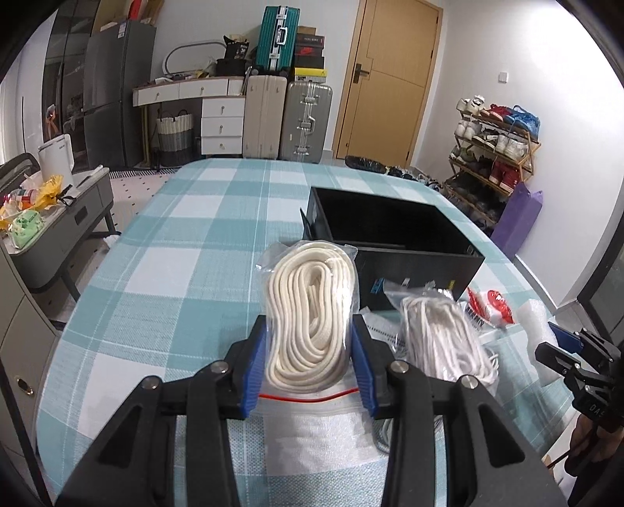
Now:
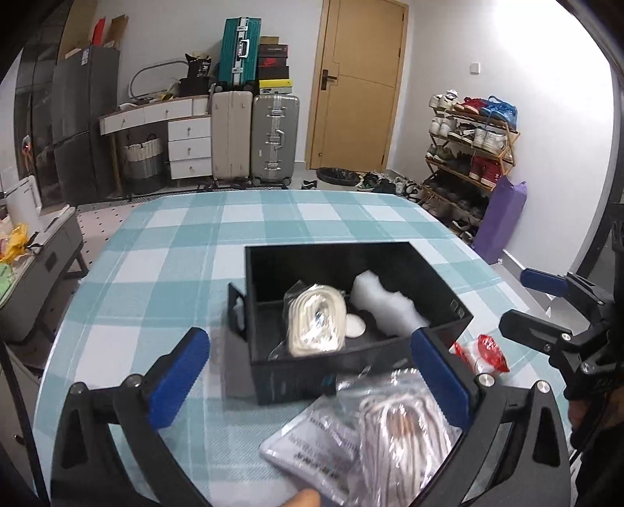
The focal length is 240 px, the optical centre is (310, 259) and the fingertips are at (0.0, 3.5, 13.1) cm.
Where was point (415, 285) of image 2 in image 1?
[438, 238]
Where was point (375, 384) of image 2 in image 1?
[413, 292]
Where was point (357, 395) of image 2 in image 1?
[400, 294]
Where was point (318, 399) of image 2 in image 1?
[363, 308]
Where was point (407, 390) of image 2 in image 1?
[436, 299]
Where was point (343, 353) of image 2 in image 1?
[394, 254]
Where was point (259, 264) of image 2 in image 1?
[324, 200]
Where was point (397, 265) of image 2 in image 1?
[424, 223]
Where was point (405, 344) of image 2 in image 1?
[434, 259]
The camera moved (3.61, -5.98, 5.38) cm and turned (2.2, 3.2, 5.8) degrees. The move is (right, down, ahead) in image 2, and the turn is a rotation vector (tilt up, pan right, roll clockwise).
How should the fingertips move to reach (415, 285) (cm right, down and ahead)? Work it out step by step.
Match in image 1: (438, 238)
Lens distortion: too large to triangulate
Depth ≈ 23.9 cm
Right of the camera ≈ 11.3 cm
Down from the camera ≈ 2.8 cm
Offset = (right, down, depth) − fingertips = (11.3, 2.8, 23.9) − (0.0, 3.5, 13.1) = (11.3, -0.7, 10.8) cm
Would the fingertips close on that exact spot? no
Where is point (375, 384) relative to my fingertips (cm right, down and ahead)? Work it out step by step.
Match in image 1: (413, 292)
Lens distortion: too large to triangulate
Depth ≈ 14.9 cm
Right of the camera ≈ 4.6 cm
Down from the camera ≈ 8.8 cm
Offset = (right, down, depth) − fingertips = (4.6, 8.8, 14.9) − (0.0, 3.5, 13.1) = (4.6, 5.3, 1.8) cm
Would the fingertips close on that exact spot? no
